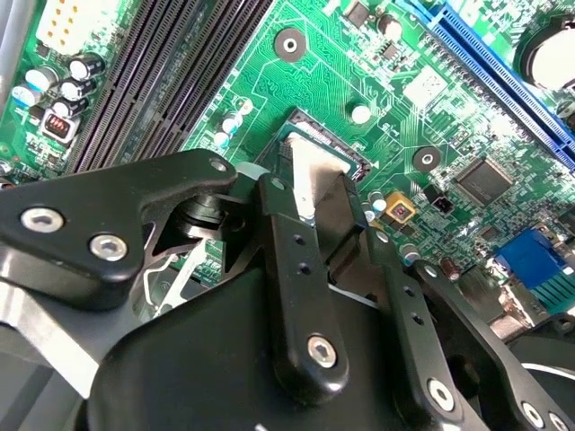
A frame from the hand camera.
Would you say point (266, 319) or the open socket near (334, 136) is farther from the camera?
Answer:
open socket near (334, 136)
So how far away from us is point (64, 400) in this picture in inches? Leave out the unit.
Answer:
8
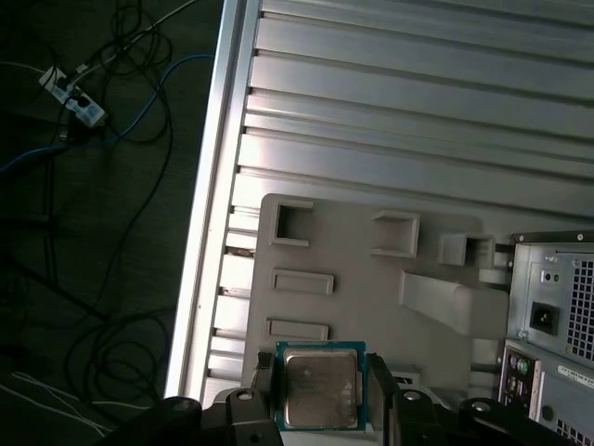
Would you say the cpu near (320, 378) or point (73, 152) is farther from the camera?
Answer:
point (73, 152)
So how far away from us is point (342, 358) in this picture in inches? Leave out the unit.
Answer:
6
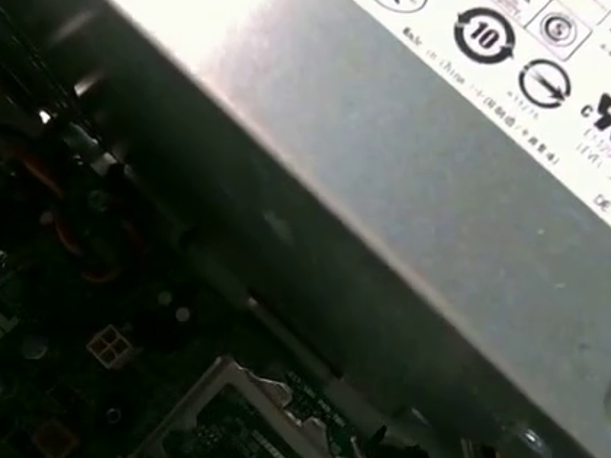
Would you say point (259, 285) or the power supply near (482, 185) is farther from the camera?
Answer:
point (259, 285)
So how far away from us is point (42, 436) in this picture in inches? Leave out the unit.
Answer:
7
